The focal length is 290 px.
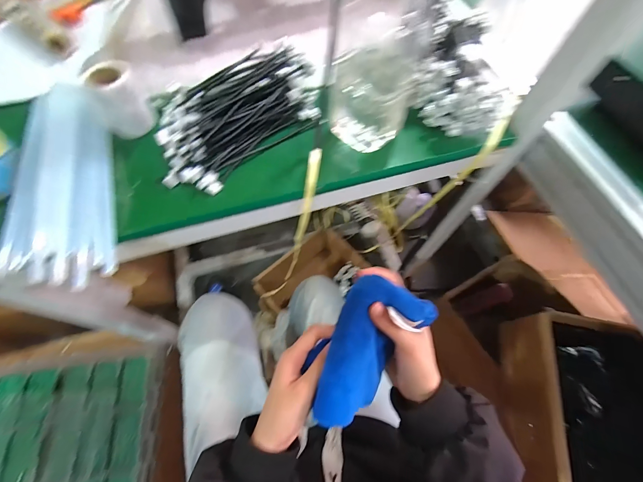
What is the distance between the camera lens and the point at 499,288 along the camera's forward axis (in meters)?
0.871

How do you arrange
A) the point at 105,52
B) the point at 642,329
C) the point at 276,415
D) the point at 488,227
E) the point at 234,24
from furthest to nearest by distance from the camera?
the point at 488,227
the point at 234,24
the point at 105,52
the point at 642,329
the point at 276,415

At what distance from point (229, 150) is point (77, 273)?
22.7 cm

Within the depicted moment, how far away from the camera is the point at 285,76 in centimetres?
42.8

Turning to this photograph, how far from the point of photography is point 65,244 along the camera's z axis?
0.325 metres

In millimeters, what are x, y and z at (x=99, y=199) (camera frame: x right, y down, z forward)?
(-277, -52, 365)

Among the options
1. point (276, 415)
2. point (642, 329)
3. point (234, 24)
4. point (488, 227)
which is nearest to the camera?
point (276, 415)

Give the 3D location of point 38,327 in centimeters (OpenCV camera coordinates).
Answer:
(-87.6, 26.9, 90.4)

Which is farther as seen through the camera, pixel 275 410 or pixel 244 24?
pixel 244 24

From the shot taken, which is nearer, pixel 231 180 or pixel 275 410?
pixel 275 410

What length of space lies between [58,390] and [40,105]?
25.18 inches

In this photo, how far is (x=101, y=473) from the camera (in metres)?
0.619

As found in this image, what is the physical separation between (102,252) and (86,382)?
58.3 cm

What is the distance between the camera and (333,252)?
1.098 m

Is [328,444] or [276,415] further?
[328,444]

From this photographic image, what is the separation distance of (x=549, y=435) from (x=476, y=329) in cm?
51.0

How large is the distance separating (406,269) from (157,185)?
73.9 cm

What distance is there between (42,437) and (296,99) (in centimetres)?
88.6

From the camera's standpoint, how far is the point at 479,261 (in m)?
1.089

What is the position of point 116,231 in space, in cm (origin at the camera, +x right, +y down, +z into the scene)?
(-24.6, -1.2, 35.1)

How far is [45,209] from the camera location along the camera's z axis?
0.338 meters

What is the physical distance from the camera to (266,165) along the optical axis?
1.294ft

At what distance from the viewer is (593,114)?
0.465 meters
